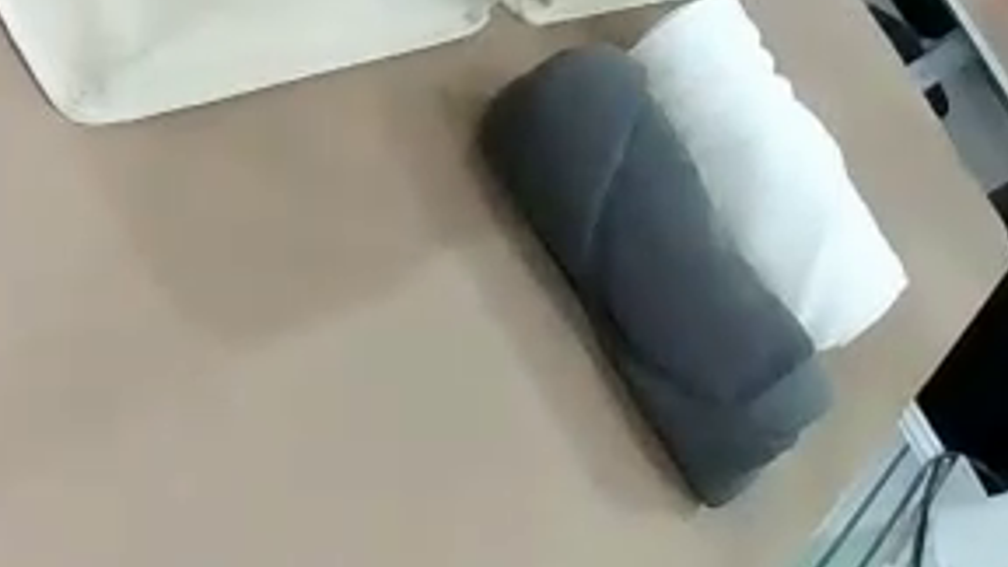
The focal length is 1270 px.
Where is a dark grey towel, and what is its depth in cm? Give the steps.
Location: (719, 365)
Opposite edges: (536, 72), (775, 455)
Apparent size = sqrt((775 - 536)^2 + (455 - 72)^2) = 451 px
Physical size: about 20.5 cm
Distance = focal length * physical size / apparent size = 1270 * 20.5 / 451 = 57.7 cm
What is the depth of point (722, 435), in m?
0.57
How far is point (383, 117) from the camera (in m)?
0.56
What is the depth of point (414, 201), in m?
0.55
